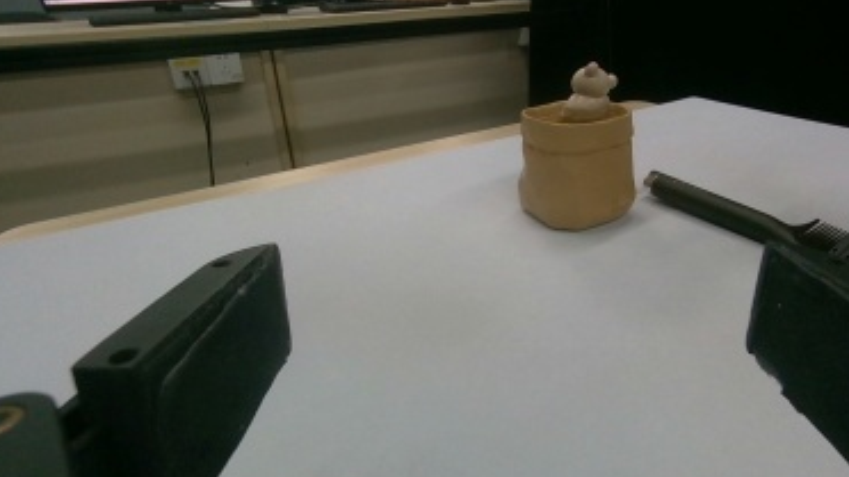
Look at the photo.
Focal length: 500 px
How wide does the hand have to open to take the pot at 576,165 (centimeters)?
7.5 cm
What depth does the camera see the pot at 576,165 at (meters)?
0.321 m
